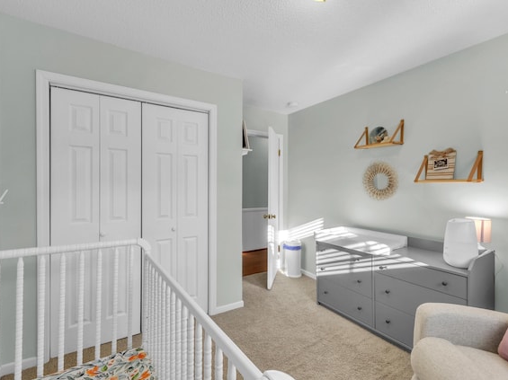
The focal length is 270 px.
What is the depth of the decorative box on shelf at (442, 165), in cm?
228.1
